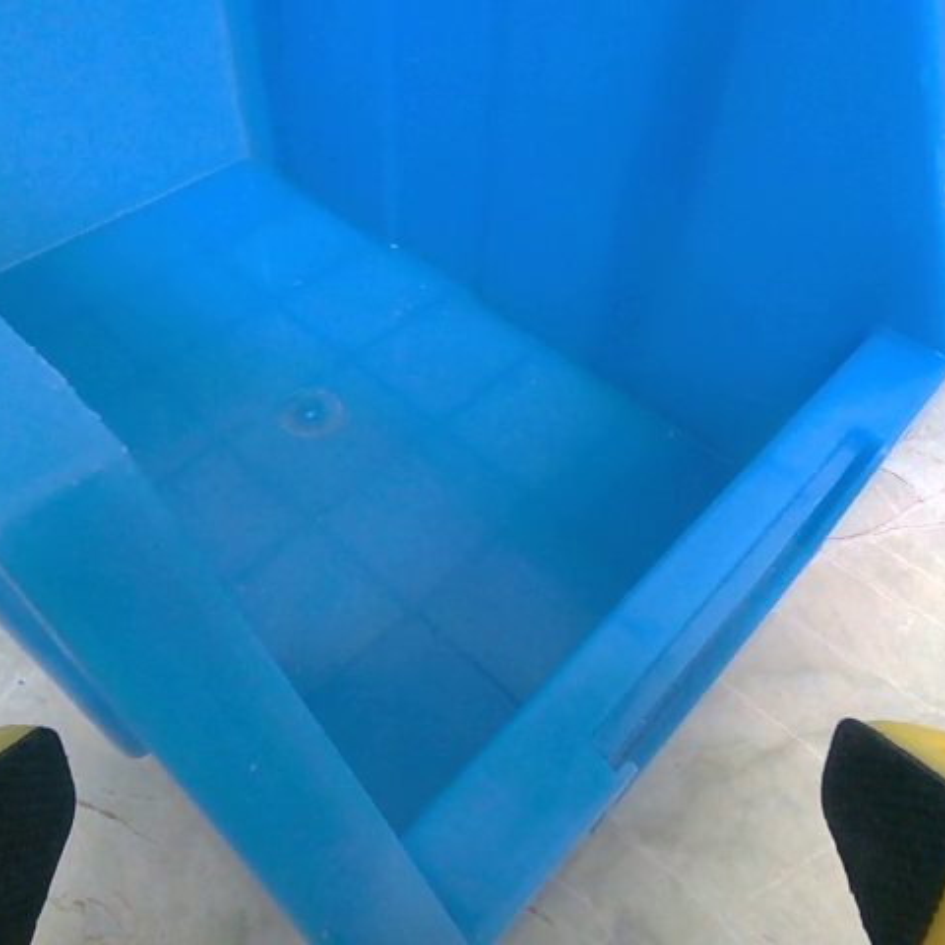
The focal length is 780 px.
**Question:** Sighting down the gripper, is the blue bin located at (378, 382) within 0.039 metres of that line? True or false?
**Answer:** True.

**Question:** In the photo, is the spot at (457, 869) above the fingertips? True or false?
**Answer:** False.

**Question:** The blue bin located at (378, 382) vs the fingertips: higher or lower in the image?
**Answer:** Higher.

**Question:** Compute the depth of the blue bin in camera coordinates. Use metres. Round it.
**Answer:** Roughly 0.21 metres.

